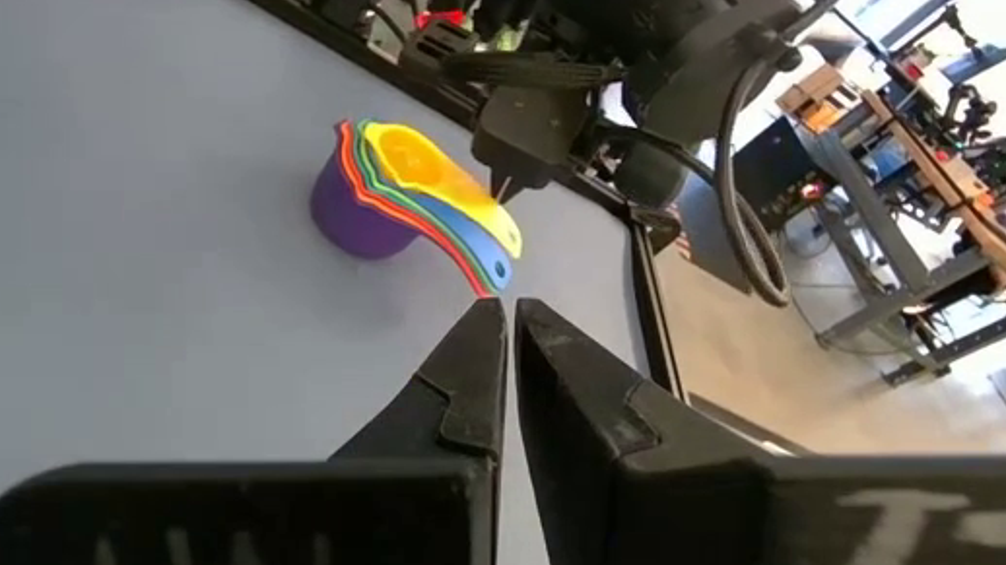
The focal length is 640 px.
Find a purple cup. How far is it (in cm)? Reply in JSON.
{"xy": [369, 235], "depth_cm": 41.5}
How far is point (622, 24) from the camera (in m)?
0.302
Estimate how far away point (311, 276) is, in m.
0.398
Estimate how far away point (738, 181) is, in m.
3.496
